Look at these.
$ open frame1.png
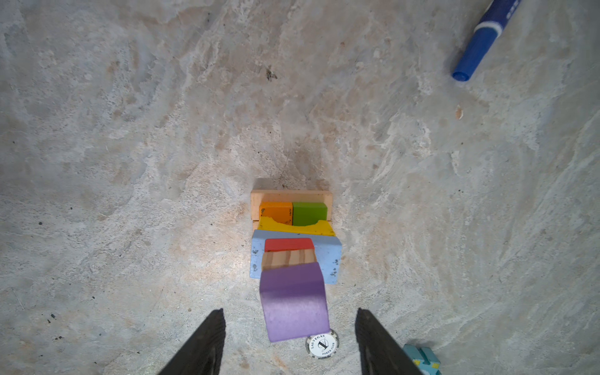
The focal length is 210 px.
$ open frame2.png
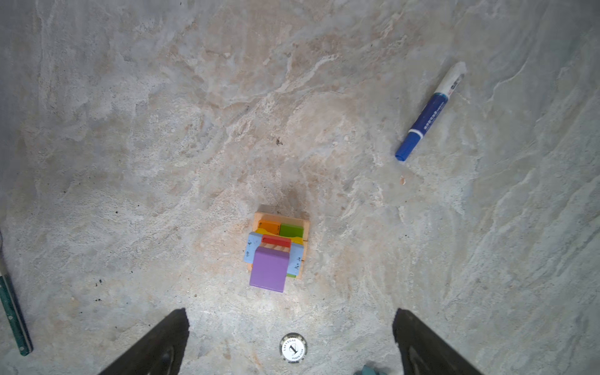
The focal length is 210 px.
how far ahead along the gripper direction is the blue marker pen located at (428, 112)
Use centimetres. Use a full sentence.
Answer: In the gripper's forward direction, the gap from the tips to the blue marker pen located at (428, 112) measures 22.0 cm.
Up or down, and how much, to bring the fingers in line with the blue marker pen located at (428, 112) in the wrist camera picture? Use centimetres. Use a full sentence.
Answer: In the end effector frame, the vertical misalignment between the approach axis and the blue marker pen located at (428, 112) is 6.3 cm up.
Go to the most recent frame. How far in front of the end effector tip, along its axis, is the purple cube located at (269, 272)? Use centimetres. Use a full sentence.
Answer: The along-axis distance from the fingertips to the purple cube located at (269, 272) works out to 7.4 cm.
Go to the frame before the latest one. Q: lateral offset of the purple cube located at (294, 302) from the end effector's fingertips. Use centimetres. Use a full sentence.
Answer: The lateral move that lines the hand up with the purple cube located at (294, 302) is 0.4 cm to the right.
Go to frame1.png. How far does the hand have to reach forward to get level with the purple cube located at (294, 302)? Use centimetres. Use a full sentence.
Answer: Counting only the direction the gripper points, the purple cube located at (294, 302) is ahead of the jaw tips by 0.5 cm.
